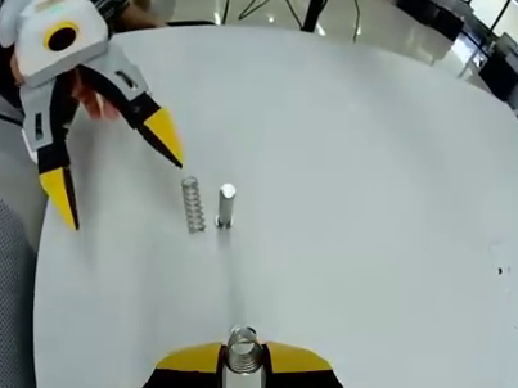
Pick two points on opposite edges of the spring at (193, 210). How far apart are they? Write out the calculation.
Actual size ≈ 5.5 cm
Edge pixels: (187, 176), (197, 232)
Apparent size = √((197 − 187)² + (232 − 176)²) = 57 px
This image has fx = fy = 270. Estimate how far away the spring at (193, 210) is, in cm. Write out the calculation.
Depth = focal length × actual size ÷ apparent size = 270 × 5.5 ÷ 57 = 26.1 cm
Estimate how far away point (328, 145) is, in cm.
30.0
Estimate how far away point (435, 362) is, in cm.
20.5
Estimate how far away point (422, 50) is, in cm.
209.6
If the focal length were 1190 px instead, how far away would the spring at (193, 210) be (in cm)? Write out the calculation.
Depth = focal length × actual size ÷ apparent size = 1190 × 5.5 ÷ 57 = 114.8 cm
